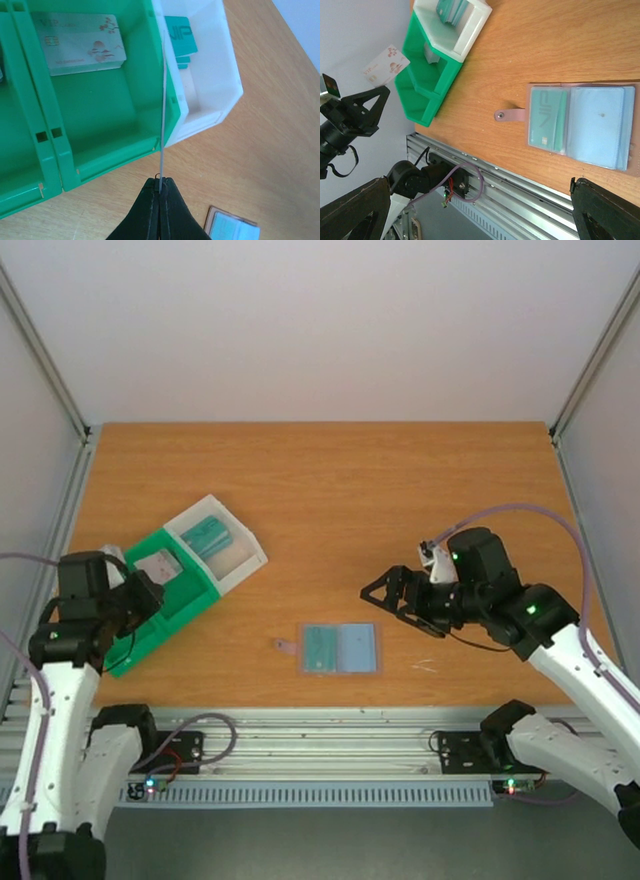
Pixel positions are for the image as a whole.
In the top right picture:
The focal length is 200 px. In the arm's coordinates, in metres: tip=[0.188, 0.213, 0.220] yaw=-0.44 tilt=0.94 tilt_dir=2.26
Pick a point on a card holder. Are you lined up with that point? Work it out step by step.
Card holder: at (580, 125)
Going straight down, the gripper lands at: (617, 137)
Gap right in the image ≈ -0.042 m
Gap up in the image ≈ 0.010 m
Image right, in the arm's axes = (cos(yaw), sin(yaw)) = (cos(-0.44), sin(-0.44)) = (0.905, -0.426)
Image up, in the arm's axes = (-sin(yaw), cos(yaw)) = (0.426, 0.905)
Move = gap right · image right + gap up · image up = -0.042 · (0.905, -0.426) + 0.010 · (0.426, 0.905) = (-0.034, 0.027) m
New position = tip + move = (0.188, 0.213) + (-0.034, 0.027) = (0.154, 0.240) m
Length of the move = √((-0.034)² + 0.027²) = 0.043 m
Lined up (within 0.02 m)? 0.043 ≥ 0.02, so no
